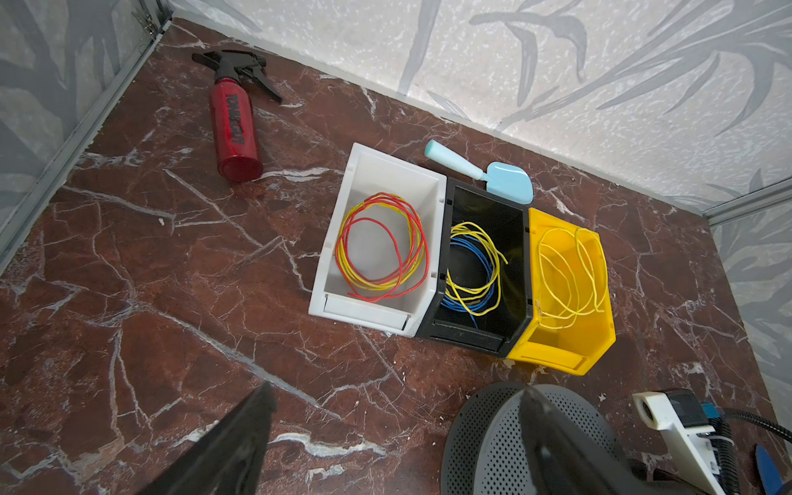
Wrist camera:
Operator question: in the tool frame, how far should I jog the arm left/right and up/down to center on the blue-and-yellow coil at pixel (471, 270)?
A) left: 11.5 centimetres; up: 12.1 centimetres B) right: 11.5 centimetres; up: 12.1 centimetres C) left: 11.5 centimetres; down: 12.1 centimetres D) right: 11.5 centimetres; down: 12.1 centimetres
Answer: D
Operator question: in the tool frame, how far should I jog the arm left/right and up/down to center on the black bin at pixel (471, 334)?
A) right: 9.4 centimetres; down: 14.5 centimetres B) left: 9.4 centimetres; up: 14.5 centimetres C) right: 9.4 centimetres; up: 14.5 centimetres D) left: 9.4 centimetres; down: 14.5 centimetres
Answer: A
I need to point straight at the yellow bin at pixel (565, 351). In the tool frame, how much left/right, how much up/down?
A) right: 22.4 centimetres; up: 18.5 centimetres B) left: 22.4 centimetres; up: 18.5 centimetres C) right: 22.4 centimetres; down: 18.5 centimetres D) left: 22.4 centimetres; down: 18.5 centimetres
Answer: C
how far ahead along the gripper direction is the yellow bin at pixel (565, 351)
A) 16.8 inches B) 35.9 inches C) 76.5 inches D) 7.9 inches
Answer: D
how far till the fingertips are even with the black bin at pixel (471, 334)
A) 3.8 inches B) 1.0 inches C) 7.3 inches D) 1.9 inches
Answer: C
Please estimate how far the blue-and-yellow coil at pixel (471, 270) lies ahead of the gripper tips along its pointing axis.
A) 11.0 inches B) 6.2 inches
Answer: A
